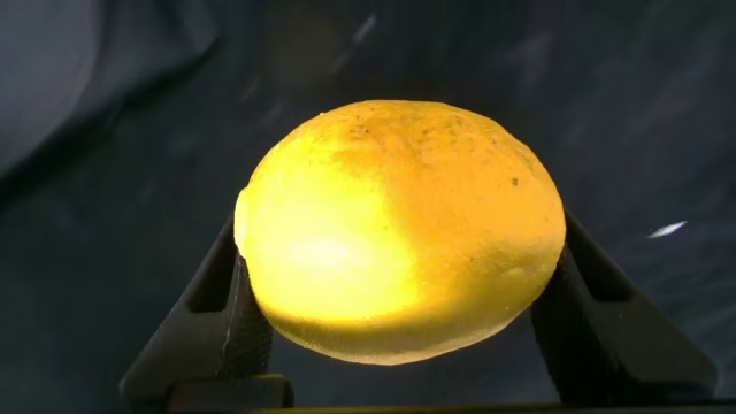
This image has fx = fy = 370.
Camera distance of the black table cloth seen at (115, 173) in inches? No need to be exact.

6

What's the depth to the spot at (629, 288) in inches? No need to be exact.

3

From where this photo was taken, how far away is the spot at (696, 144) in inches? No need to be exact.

8

